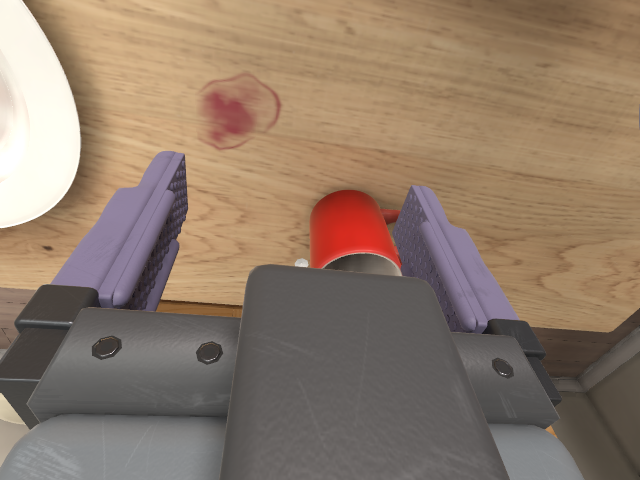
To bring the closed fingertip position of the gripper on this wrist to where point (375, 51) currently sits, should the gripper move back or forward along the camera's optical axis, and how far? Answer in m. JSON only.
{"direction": "forward", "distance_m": 0.115}

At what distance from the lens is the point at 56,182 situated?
302 millimetres

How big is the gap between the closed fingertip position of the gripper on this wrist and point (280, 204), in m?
0.204

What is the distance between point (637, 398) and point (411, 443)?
2.612 metres

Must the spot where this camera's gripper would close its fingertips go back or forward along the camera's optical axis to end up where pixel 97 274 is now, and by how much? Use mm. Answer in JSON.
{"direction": "back", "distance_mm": 71}

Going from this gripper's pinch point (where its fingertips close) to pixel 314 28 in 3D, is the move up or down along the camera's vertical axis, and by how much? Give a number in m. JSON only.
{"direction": "up", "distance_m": 0.136}

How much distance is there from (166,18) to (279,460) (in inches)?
11.78

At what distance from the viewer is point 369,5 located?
253mm

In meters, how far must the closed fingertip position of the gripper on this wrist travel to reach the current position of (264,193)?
0.199

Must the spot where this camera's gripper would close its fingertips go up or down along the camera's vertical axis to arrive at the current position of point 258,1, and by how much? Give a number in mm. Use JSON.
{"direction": "up", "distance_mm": 148}

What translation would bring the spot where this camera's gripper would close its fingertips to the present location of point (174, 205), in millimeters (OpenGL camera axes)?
(-44, -6, 27)

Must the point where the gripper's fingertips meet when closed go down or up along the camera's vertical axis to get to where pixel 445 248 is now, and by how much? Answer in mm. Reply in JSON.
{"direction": "down", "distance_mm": 22}

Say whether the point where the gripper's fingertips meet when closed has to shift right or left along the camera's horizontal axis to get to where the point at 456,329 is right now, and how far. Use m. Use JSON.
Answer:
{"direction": "right", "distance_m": 0.051}

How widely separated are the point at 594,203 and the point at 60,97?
1.652 feet

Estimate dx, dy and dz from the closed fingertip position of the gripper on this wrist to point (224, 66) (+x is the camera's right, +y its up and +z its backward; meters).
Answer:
(-0.064, 0.115, -0.116)

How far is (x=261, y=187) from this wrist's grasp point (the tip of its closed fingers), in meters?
0.196

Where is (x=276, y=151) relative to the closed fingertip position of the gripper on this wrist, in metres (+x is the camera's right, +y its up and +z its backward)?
(-0.030, 0.061, -0.164)

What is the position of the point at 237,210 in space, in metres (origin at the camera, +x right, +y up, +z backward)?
(-0.084, 0.030, -0.360)

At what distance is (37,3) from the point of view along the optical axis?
24.1 centimetres

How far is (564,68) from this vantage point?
0.288 meters
